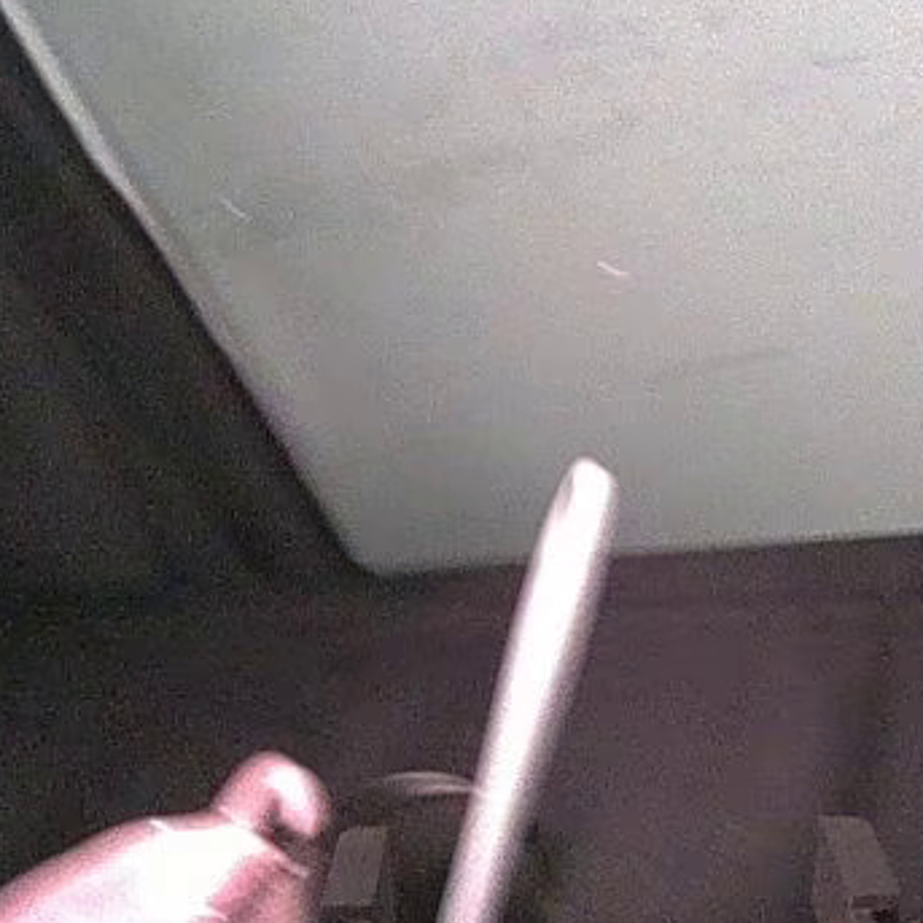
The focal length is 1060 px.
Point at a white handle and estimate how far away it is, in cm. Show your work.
Position in the image: (566, 574)
Edges: (483, 756), (545, 774)
Span in pixels = sqrt((545 - 483)^2 + (774 - 756)^2) = 65 px
Real span: about 1.4 cm
Distance = focal length * real span / span in pixels = 1060 * 1.4 / 65 = 22.8 cm
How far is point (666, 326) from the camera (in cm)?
78.8
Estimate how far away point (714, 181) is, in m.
0.708
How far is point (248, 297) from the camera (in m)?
0.963
